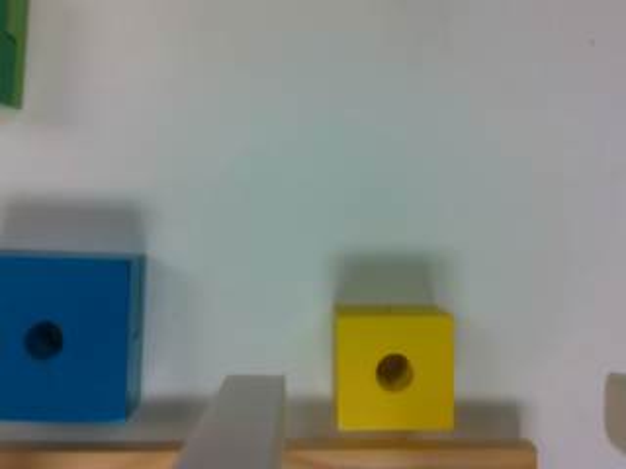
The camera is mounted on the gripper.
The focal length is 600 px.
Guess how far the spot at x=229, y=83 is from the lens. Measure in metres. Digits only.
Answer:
0.265
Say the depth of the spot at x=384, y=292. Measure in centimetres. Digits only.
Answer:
27.1
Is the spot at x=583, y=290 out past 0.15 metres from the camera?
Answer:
Yes.
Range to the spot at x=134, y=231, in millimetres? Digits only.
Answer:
266
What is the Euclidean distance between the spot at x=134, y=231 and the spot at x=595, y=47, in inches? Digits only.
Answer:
8.7
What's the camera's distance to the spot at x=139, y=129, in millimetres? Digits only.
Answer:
265
